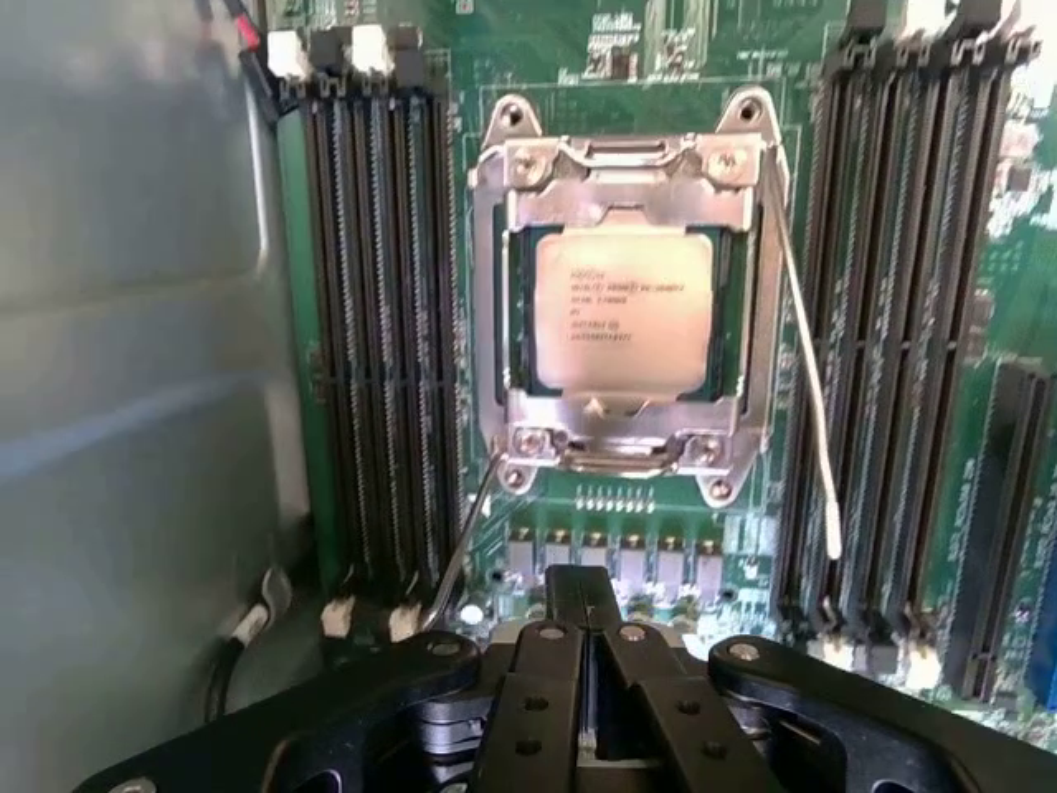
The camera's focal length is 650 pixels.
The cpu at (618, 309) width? roughly 4.3 cm
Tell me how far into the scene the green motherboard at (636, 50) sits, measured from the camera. roughly 15.1 cm
